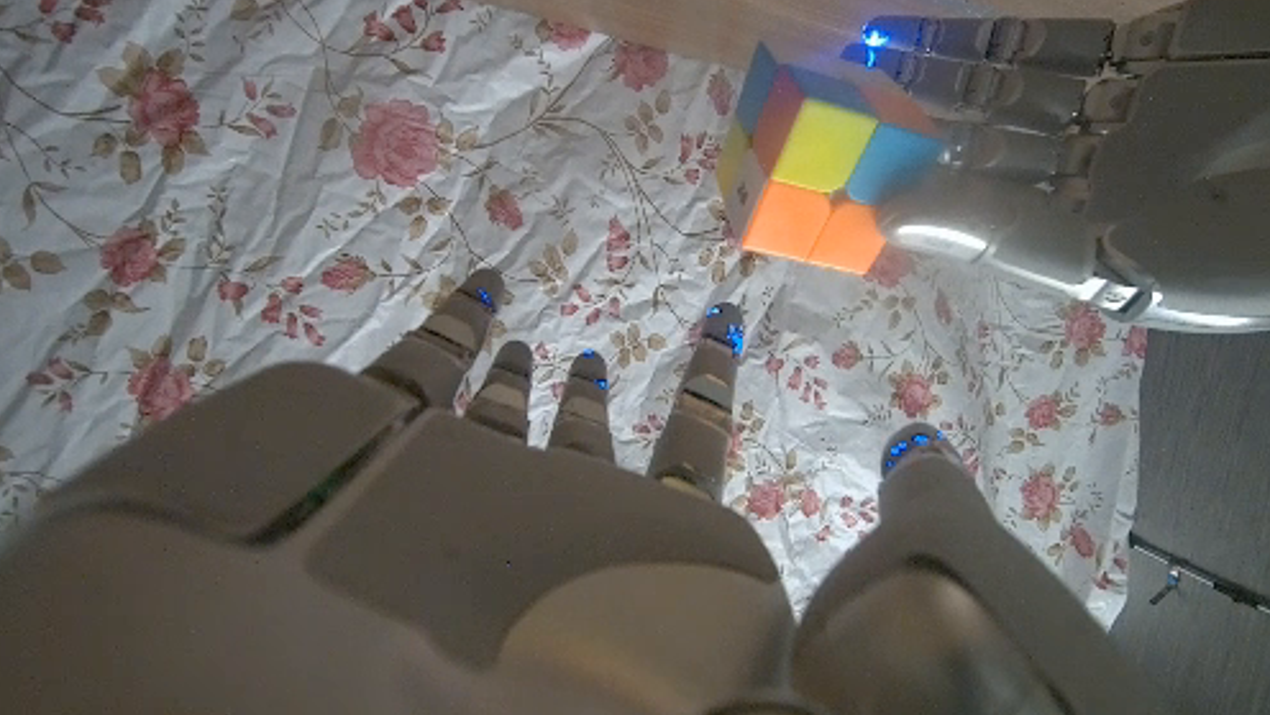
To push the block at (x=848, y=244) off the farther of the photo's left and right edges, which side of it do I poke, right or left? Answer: right
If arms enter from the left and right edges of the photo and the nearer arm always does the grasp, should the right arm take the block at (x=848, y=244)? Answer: yes
